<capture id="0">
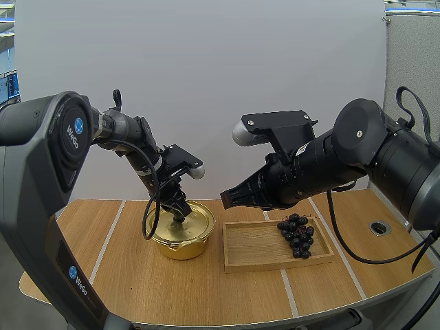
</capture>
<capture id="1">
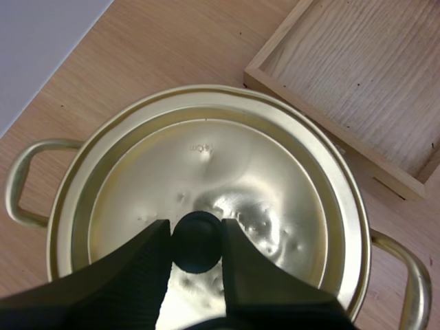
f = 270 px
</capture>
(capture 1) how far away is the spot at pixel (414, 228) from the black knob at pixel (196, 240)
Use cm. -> 18.1 centimeters
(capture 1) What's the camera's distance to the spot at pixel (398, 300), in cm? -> 19.9 centimeters
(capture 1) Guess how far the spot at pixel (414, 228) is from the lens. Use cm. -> 20.5 centimeters
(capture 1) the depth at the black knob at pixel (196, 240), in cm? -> 12.2 centimeters
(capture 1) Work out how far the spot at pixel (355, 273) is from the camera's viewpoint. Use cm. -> 13.3 centimeters
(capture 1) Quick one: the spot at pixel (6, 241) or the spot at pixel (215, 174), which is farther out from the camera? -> the spot at pixel (6, 241)
